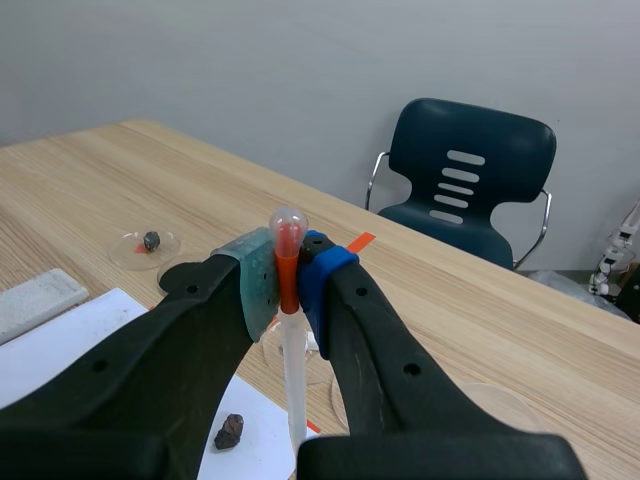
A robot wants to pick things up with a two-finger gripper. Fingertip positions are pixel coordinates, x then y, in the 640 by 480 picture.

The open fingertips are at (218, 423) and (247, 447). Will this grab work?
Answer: Yes

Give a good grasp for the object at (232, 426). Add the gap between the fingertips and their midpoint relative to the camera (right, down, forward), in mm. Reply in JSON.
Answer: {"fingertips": [[208, 427], [252, 443]], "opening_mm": 41, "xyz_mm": [-82, 169, 333]}

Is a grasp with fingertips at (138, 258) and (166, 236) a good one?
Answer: Yes

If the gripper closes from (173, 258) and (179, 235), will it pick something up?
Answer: No

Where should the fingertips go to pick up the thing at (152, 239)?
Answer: [[136, 248], [167, 244]]

